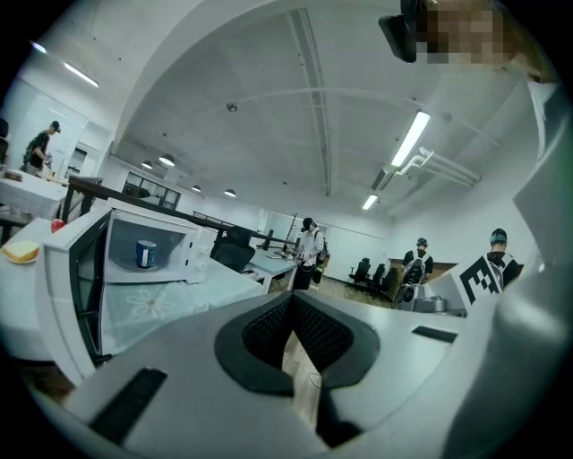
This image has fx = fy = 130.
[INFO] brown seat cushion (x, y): no brown seat cushion in view
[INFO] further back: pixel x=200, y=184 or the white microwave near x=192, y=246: pixel x=200, y=184
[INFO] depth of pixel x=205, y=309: 0.4 m
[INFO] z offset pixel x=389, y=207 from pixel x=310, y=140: 1.4 m
